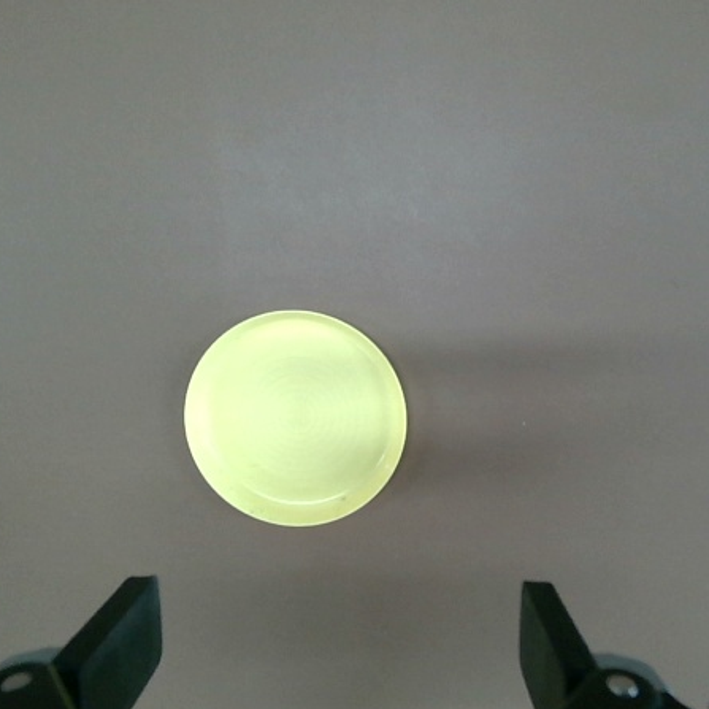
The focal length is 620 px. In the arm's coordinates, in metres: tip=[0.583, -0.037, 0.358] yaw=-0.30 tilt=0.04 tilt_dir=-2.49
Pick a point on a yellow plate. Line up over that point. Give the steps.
Yellow plate: pixel (295, 408)
Spot straight below the gripper: (378, 380)
Gap right in the picture ≈ -0.070 m
Gap up in the picture ≈ -0.024 m
Picture right, in the arm's axes = (cos(yaw), sin(yaw)) = (cos(-0.30), sin(-0.30)) = (0.955, -0.296)
Picture up, in the arm's axes = (-sin(yaw), cos(yaw)) = (0.296, 0.955)
Move = gap right × picture right + gap up × picture up = -0.070 × (0.955, -0.296) + (-0.024) × (0.296, 0.955) = (-0.074, -0.002) m
Goal = tip + move = (0.583, -0.037) + (-0.074, -0.002) = (0.509, -0.039) m
Length of the move = √((-0.074)² + (-0.002)²) = 0.074 m
Lined up already (within 0.02 m)? 0.074 ≥ 0.02, so no
